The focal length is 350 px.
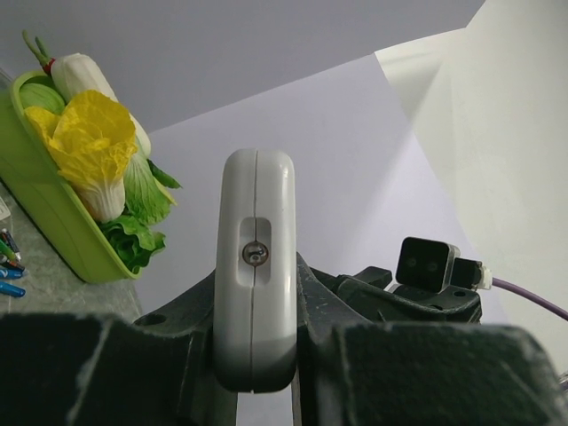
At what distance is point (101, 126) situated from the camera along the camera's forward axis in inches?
19.31

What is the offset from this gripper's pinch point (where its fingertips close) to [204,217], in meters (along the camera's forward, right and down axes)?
(0.756, -0.198, -0.011)

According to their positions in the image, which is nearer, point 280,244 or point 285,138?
point 280,244

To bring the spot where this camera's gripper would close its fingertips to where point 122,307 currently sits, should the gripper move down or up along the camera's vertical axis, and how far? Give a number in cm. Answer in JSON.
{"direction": "down", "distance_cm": 16.8}

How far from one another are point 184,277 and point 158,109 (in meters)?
0.44

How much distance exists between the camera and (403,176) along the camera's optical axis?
993 mm

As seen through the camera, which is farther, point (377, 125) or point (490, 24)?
point (490, 24)

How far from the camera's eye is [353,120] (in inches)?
40.08

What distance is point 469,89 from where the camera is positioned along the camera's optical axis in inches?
43.15

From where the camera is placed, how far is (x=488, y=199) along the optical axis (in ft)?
3.33

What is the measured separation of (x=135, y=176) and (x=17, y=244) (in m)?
0.21

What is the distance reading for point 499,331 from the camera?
0.109ft

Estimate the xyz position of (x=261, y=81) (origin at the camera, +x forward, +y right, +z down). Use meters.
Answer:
(0.965, -0.060, -0.373)

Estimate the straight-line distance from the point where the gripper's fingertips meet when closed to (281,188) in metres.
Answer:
0.08

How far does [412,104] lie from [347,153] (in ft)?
0.93

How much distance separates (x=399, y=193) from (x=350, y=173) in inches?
5.95

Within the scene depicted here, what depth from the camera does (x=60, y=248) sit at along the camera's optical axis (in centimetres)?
52.8

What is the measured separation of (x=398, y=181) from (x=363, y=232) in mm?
188

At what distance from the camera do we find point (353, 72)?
105.4 centimetres

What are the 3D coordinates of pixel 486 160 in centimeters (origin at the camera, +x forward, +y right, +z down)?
(104.6, 61.9, -16.7)

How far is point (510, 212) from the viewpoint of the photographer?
101.3 cm

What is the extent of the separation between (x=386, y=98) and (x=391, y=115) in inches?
2.35

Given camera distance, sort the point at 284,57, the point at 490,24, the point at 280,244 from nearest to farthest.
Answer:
the point at 280,244
the point at 284,57
the point at 490,24

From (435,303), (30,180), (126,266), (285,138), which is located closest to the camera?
(435,303)

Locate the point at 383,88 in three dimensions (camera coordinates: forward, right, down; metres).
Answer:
(1.053, 0.307, -0.386)

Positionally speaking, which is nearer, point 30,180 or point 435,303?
point 435,303

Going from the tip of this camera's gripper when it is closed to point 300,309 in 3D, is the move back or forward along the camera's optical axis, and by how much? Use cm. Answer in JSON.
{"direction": "back", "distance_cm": 6.6}
